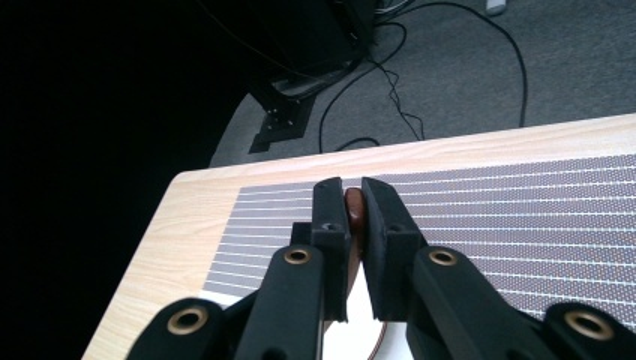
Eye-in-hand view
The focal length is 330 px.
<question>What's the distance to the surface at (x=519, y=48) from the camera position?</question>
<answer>1.135m, roughly.</answer>
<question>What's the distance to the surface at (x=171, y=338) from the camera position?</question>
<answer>0.051m, roughly.</answer>
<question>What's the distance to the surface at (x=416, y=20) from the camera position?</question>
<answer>1.513m, roughly.</answer>
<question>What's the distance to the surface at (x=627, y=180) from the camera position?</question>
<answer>0.241m, roughly.</answer>
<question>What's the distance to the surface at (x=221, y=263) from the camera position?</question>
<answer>0.420m, roughly.</answer>
